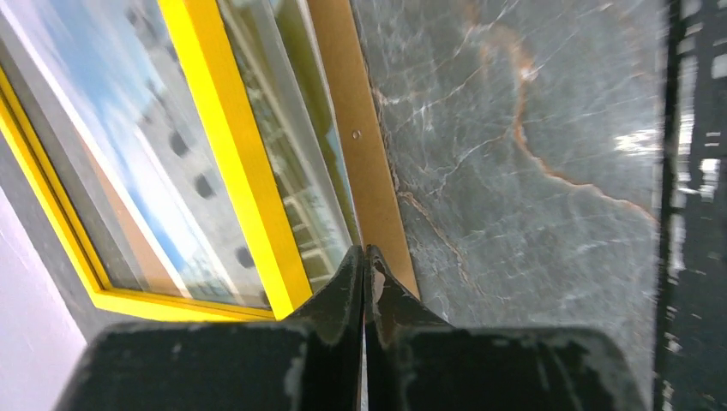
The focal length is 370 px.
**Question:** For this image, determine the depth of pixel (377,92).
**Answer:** about 17.9 cm

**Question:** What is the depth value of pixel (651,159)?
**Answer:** about 13.7 cm

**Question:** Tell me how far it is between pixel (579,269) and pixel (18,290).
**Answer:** about 70.4 cm

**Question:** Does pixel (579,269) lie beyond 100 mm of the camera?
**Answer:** yes

